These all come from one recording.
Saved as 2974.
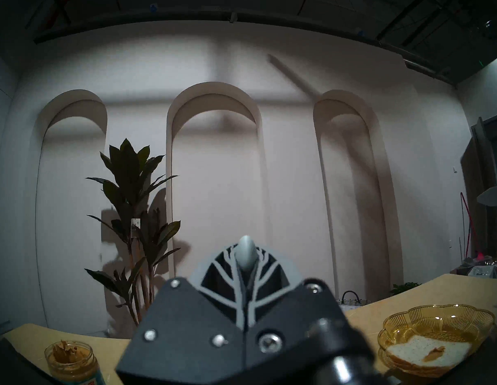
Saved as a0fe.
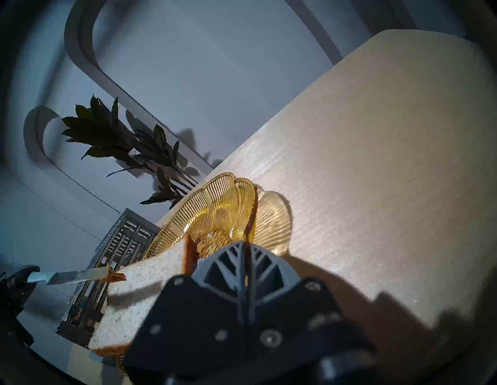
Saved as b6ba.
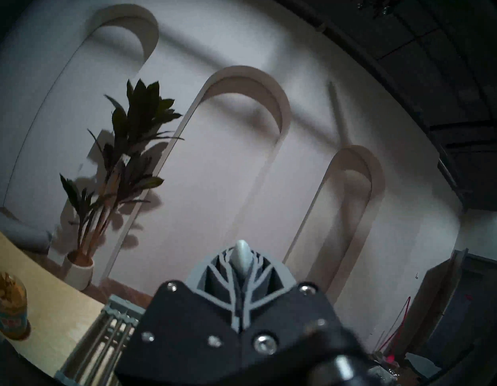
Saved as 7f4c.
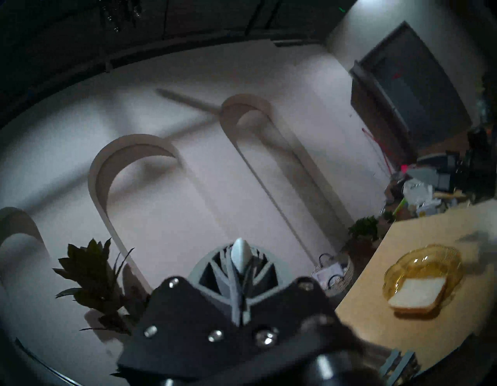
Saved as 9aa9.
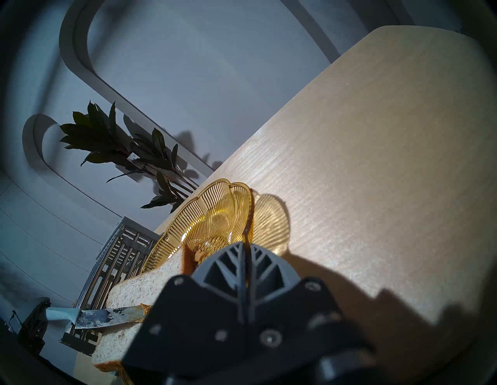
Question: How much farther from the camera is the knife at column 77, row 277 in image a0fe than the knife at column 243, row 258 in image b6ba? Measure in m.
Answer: 0.06

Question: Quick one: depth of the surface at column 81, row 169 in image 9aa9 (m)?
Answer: 1.76

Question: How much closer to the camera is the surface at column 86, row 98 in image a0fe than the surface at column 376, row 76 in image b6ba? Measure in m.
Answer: 0.69

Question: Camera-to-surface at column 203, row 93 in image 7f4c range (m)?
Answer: 1.91

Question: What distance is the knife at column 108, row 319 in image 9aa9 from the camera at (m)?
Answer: 0.17

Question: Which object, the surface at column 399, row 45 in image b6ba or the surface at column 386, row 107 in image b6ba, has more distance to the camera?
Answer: surface at column 399, row 45 in image b6ba

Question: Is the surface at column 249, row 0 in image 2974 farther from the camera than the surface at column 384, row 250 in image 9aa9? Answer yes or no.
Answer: Yes.

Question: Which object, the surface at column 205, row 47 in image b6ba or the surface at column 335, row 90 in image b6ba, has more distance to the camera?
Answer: surface at column 335, row 90 in image b6ba

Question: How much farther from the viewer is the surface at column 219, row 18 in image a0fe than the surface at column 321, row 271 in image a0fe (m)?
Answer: 0.90

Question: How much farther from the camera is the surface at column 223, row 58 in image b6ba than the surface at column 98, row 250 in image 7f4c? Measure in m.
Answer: 0.45

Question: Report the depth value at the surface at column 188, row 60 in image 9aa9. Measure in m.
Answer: 1.29

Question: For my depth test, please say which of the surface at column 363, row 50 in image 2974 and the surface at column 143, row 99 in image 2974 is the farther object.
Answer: surface at column 363, row 50 in image 2974

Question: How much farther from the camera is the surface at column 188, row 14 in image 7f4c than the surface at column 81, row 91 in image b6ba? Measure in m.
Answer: 1.80

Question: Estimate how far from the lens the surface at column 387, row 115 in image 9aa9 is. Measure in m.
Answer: 0.13

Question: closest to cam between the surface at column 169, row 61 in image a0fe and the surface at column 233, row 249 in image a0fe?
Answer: surface at column 233, row 249 in image a0fe

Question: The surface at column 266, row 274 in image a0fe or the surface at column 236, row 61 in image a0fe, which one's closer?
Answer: surface at column 266, row 274 in image a0fe

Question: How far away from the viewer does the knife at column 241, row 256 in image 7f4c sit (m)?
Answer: 0.10

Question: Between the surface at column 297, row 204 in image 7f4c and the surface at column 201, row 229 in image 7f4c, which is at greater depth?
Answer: surface at column 297, row 204 in image 7f4c

